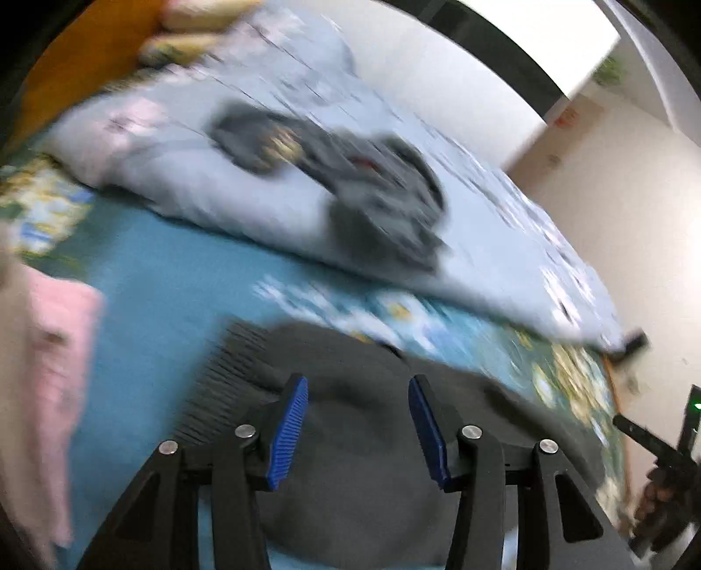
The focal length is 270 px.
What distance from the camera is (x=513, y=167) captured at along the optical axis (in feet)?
8.131

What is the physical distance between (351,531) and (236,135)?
41.5 centimetres

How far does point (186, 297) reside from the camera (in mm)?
213

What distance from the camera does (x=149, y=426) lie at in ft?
0.468

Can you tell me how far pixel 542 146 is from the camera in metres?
2.050

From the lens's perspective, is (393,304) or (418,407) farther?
(393,304)

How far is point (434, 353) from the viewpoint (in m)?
0.313

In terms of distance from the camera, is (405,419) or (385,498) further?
(405,419)

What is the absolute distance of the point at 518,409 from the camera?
0.239 meters

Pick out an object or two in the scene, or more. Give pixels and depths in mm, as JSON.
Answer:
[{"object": "teal floral bed", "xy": [162, 272], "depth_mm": 211}, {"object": "dark grey garment", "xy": [368, 496], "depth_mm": 150}]

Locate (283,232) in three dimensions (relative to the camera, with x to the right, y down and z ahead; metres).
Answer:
(-0.076, -0.080, 0.274)

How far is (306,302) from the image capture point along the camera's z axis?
27.6 cm

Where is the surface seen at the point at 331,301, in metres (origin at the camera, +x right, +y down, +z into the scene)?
(-0.025, -0.006, 0.291)

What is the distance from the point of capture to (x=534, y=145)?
2156 mm

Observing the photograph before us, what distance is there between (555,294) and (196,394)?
0.688 m

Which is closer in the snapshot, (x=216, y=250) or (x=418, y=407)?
(x=418, y=407)

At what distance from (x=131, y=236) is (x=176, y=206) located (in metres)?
0.061

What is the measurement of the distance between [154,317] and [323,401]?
0.539 feet
